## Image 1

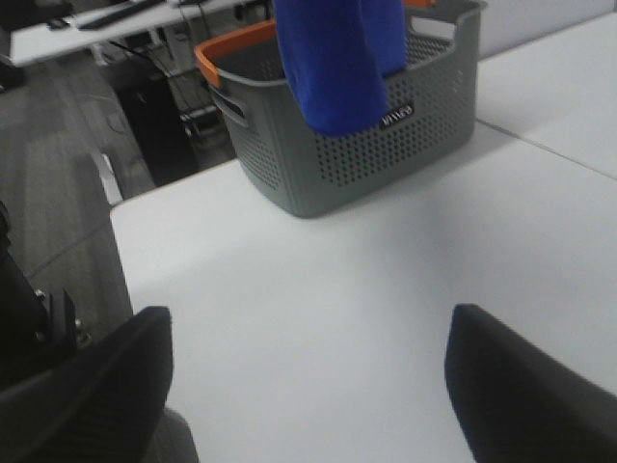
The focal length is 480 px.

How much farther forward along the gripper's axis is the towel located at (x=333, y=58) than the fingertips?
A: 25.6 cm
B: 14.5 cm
A: 25.6 cm

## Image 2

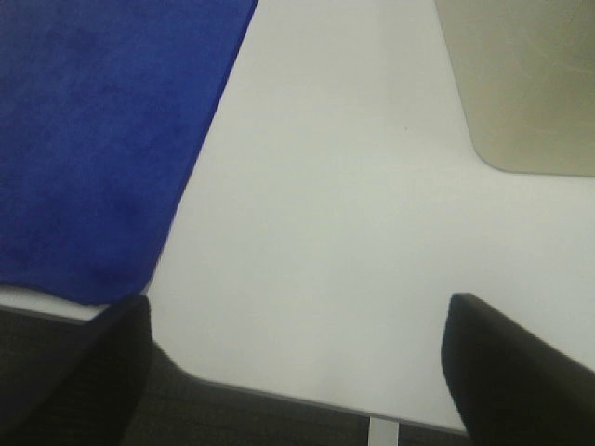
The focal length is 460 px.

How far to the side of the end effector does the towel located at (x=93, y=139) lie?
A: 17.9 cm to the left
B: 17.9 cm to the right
A: 17.9 cm to the left

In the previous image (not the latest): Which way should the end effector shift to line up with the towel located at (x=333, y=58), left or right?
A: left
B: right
B: right

